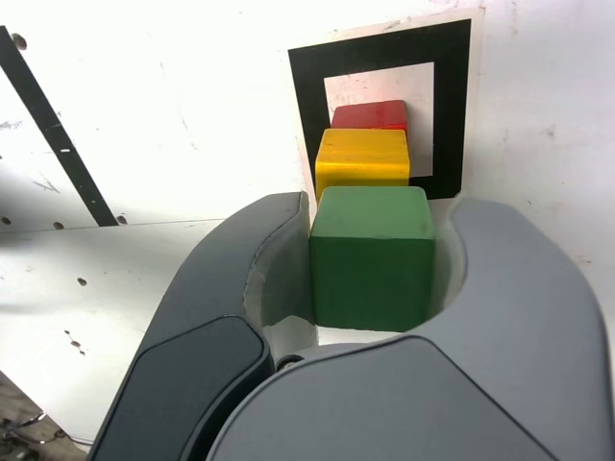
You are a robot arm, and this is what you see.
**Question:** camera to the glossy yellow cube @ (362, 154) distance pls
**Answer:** Roughly 16.1 cm

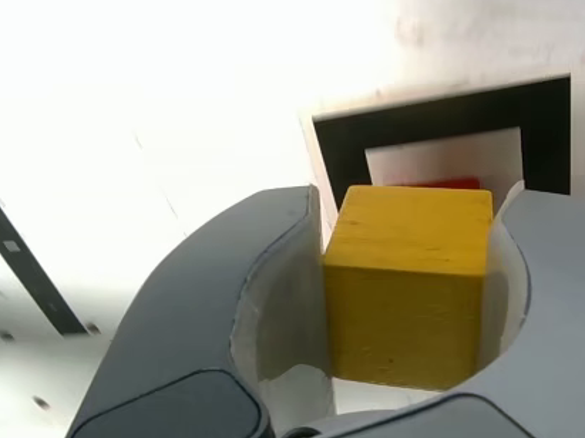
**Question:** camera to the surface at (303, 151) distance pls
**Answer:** Roughly 23.6 cm

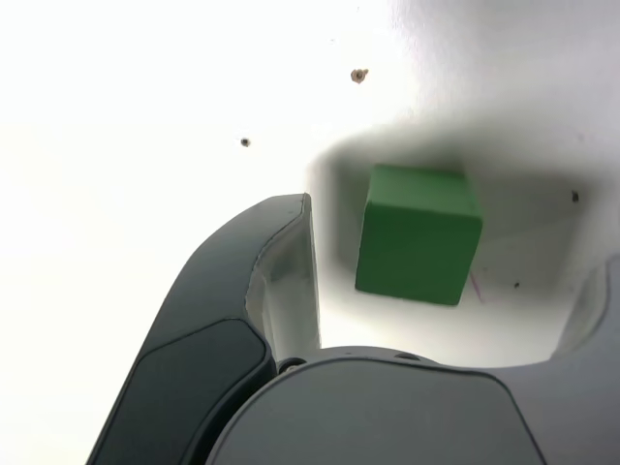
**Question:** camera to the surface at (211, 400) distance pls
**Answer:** Roughly 6.1 cm

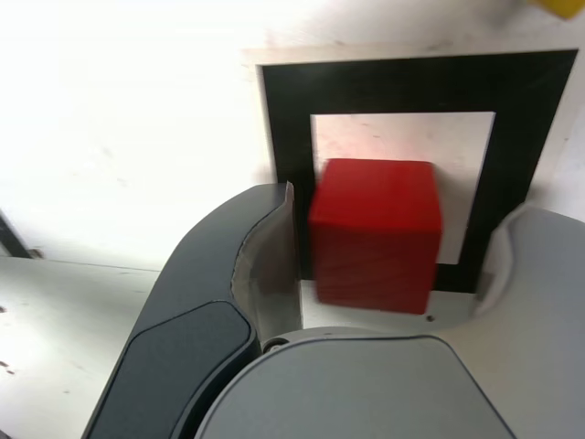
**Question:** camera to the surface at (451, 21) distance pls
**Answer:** Roughly 10.5 cm

